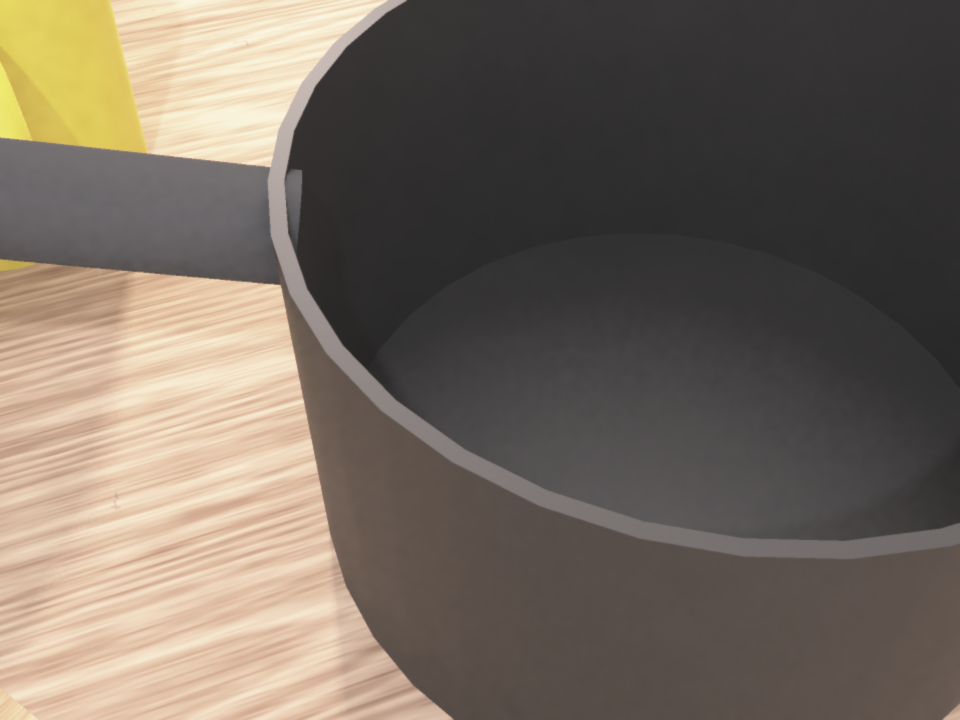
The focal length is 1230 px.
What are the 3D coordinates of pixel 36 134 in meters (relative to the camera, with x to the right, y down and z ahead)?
(-0.114, -0.058, 0.317)

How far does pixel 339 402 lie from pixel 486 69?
0.394 ft

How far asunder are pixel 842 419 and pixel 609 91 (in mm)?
101

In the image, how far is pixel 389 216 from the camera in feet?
0.970

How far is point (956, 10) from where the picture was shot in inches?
10.61

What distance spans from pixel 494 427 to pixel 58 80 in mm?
142

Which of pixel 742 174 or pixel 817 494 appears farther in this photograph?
pixel 742 174

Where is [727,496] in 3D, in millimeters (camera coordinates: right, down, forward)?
(58, 32, 289)

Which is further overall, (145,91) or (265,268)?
(145,91)

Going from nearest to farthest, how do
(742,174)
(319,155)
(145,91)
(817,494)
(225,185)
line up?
1. (225,185)
2. (319,155)
3. (817,494)
4. (742,174)
5. (145,91)

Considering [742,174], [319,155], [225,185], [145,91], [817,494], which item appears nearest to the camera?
[225,185]

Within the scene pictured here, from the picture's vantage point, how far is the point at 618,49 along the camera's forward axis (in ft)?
0.995

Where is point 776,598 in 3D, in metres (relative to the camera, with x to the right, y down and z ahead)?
(0.044, 0.035, 0.181)

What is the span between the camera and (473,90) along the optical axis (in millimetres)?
295

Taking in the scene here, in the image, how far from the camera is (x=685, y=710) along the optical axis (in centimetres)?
21.2

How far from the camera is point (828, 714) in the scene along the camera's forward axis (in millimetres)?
216

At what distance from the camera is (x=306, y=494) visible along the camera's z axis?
11.55 inches

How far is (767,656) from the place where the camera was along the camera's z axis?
19.5 centimetres

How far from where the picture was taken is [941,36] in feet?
0.903

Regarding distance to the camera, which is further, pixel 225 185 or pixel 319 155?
pixel 319 155

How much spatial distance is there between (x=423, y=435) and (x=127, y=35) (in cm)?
28.3

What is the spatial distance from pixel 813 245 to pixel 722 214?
1.02 inches

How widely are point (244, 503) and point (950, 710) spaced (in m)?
0.162
